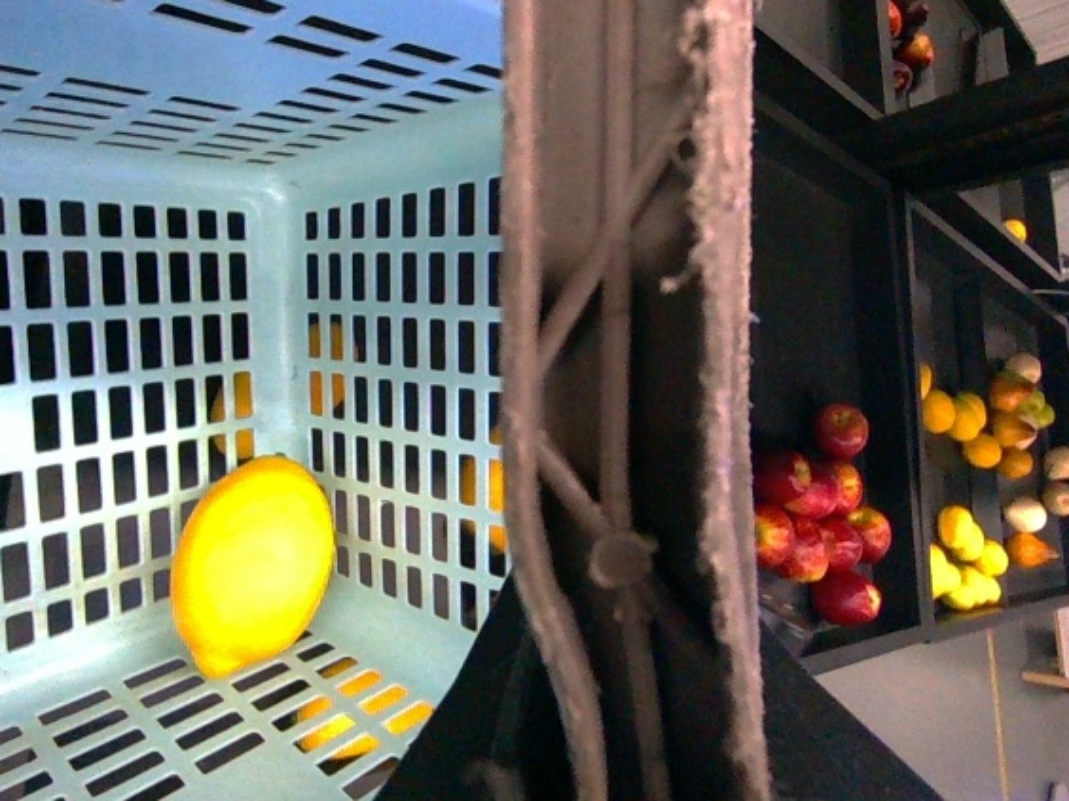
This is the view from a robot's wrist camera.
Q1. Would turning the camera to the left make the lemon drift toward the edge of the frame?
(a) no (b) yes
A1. (a)

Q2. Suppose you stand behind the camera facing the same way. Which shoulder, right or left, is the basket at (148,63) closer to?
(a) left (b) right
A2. (a)

